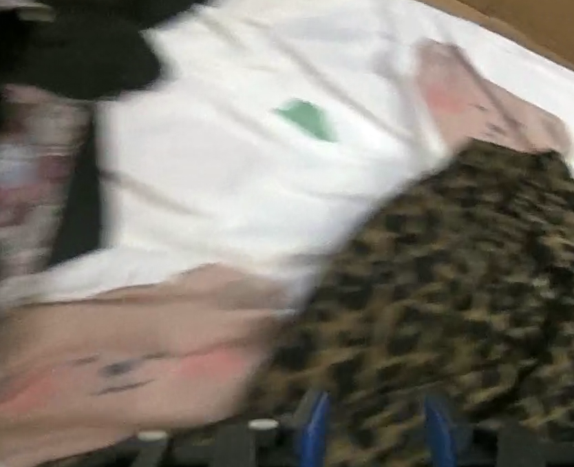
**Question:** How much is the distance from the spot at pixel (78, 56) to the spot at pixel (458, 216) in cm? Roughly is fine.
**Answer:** 32

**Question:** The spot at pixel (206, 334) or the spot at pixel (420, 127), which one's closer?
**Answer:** spot at pixel (206, 334)

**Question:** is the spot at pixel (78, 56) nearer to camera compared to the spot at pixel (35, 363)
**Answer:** no

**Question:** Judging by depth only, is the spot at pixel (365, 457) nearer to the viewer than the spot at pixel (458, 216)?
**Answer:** yes

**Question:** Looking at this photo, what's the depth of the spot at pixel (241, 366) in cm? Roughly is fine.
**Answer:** 32

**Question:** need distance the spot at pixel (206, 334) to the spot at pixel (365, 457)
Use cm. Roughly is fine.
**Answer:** 13

